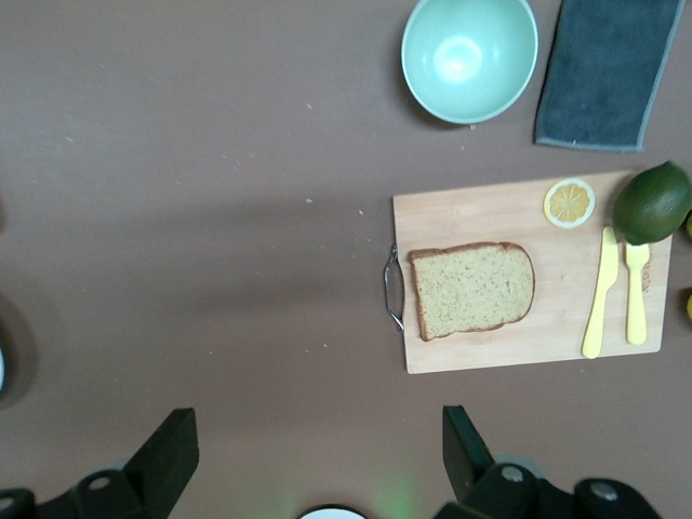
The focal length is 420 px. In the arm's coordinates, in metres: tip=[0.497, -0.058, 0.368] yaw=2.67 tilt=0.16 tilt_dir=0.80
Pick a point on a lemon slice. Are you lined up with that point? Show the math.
Lemon slice: at (570, 199)
Going straight down, the gripper lands at: (349, 231)
Offset right in the image: about 0.259 m
Offset up in the image: about 0.038 m
Image right, in the arm's axes = (cos(yaw), sin(yaw)) = (cos(2.67), sin(2.67)) = (-0.891, 0.454)
Image up, in the arm's axes = (-sin(yaw), cos(yaw)) = (-0.454, -0.891)
Move = offset right * image right + offset up * image up = 0.259 * (-0.891, 0.454) + 0.038 * (-0.454, -0.891) = (-0.248, 0.084) m
New position = tip + move = (0.497, -0.058) + (-0.248, 0.084) = (0.249, 0.026) m
Length of the move = sqrt((-0.248)^2 + 0.084^2) = 0.262 m
Lined up (within 0.02 m)? 0.262 >= 0.02, so no
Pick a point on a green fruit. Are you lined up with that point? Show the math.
Green fruit: at (652, 205)
Going straight down, the gripper lands at: (349, 231)
Offset right in the image: about 0.315 m
Offset up in the image: about 0.038 m
Image right, in the arm's axes = (cos(yaw), sin(yaw)) = (cos(2.67), sin(2.67)) = (-0.891, 0.454)
Image up, in the arm's axes = (-sin(yaw), cos(yaw)) = (-0.454, -0.891)
Move = offset right * image right + offset up * image up = 0.315 * (-0.891, 0.454) + 0.038 * (-0.454, -0.891) = (-0.298, 0.109) m
New position = tip + move = (0.497, -0.058) + (-0.298, 0.109) = (0.199, 0.051) m
Length of the move = sqrt((-0.298)^2 + 0.109^2) = 0.317 m
Lined up (within 0.02 m)? 0.317 >= 0.02, so no
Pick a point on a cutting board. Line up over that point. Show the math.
Cutting board: at (503, 211)
Going straight down, the gripper lands at: (349, 231)
Offset right in the image: about 0.183 m
Offset up in the image: about 0.024 m
Image right, in the arm's axes = (cos(yaw), sin(yaw)) = (cos(2.67), sin(2.67)) = (-0.891, 0.454)
Image up, in the arm's axes = (-sin(yaw), cos(yaw)) = (-0.454, -0.891)
Move = offset right * image right + offset up * image up = 0.183 * (-0.891, 0.454) + 0.024 * (-0.454, -0.891) = (-0.174, 0.062) m
New position = tip + move = (0.497, -0.058) + (-0.174, 0.062) = (0.323, 0.004) m
Length of the move = sqrt((-0.174)^2 + 0.062^2) = 0.185 m
Lined up before moving (within 0.02 m)? 0.185 >= 0.02, so no
